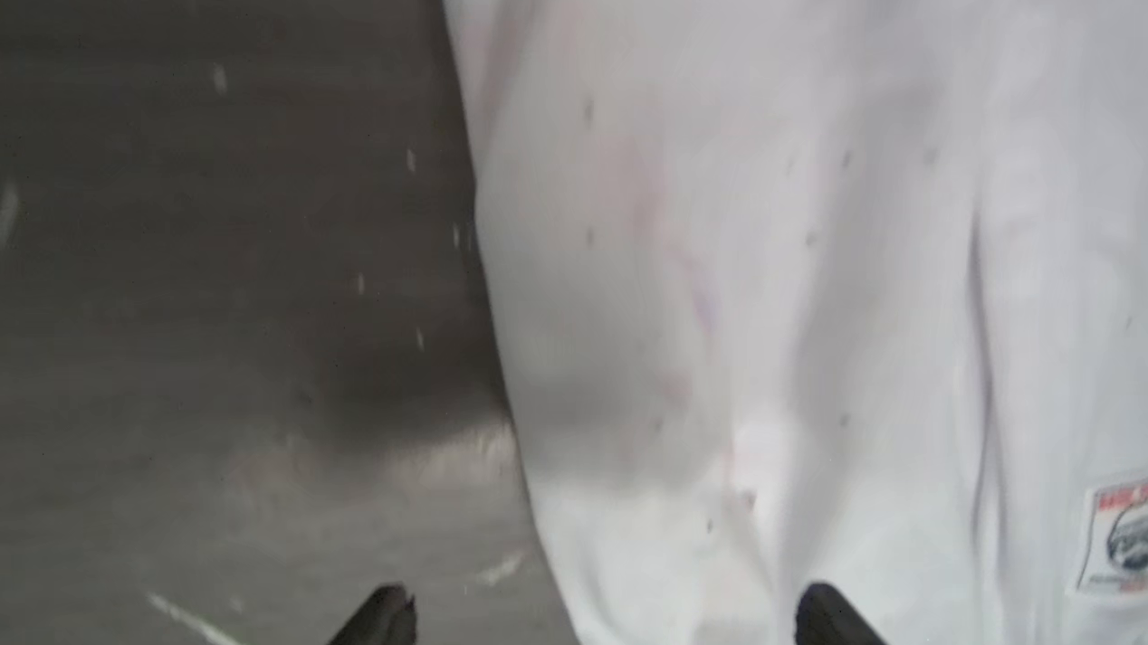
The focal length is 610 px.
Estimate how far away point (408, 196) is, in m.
0.123
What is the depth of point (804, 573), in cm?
15.8
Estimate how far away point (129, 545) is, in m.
0.121
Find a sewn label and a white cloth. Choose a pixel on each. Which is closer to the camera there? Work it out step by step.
Sewn label: pixel (1133, 510), depth ≈ 17.8 cm
White cloth: pixel (880, 27), depth ≈ 12.7 cm
Compare the depths: 12.7 < 17.8
Closer to the camera: white cloth
